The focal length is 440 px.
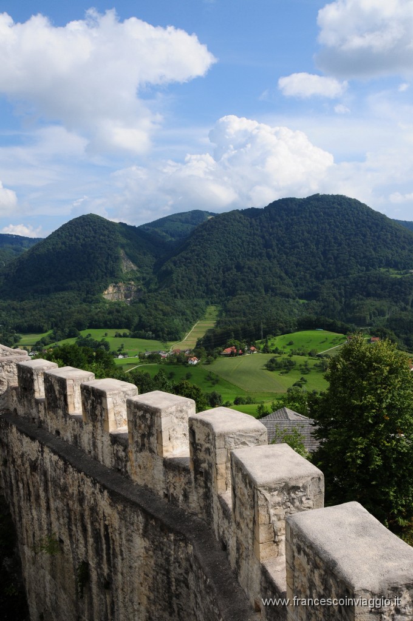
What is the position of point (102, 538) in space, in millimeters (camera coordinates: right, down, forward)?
(-1164, 2555, 4867)

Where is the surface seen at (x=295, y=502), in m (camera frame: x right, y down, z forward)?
(0.54, 1.17, 2.64)

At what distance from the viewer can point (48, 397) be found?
634 centimetres

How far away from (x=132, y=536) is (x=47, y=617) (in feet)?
11.6

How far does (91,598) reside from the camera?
5137mm

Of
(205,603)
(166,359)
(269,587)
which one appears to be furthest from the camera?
(166,359)

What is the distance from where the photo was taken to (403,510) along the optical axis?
12164 millimetres

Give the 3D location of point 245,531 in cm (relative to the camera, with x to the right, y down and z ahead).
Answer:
(25, 146, 288)

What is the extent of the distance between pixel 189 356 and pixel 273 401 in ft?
114

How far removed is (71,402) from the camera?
578 centimetres

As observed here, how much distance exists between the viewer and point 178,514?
13.0 feet

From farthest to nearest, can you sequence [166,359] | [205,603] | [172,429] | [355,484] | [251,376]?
1. [166,359]
2. [251,376]
3. [355,484]
4. [172,429]
5. [205,603]

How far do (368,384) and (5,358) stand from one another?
9.95 meters

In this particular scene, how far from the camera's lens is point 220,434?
3.35 metres

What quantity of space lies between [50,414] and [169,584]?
3297 mm

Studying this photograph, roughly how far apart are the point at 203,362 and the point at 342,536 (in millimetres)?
72125

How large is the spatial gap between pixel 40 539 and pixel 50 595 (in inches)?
30.4

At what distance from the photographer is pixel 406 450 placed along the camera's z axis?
1197 centimetres

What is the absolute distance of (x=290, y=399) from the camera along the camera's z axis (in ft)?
108

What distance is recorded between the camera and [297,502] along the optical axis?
2.65 metres

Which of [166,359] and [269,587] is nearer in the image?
[269,587]

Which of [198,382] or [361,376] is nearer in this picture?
[361,376]

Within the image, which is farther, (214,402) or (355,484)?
(214,402)
